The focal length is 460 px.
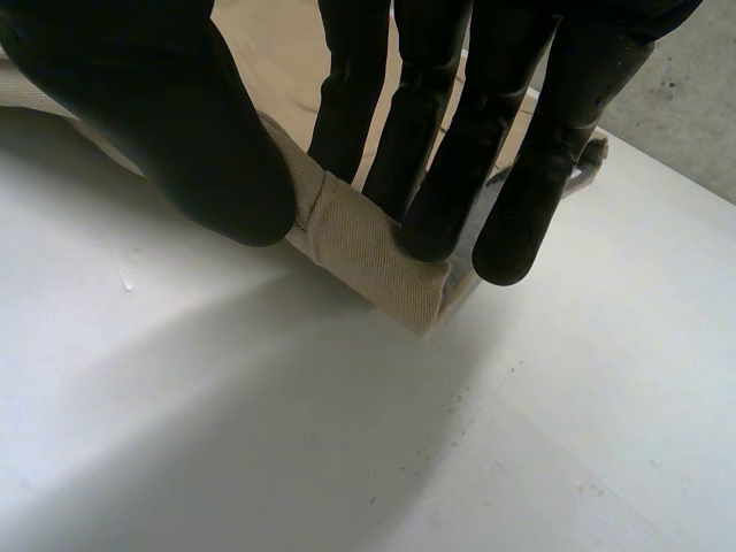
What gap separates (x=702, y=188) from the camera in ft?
1.771

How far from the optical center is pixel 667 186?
0.504 meters

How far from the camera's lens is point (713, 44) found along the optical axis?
0.502 m

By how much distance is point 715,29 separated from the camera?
0.497 meters

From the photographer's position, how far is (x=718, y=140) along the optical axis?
528 mm

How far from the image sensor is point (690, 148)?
545mm
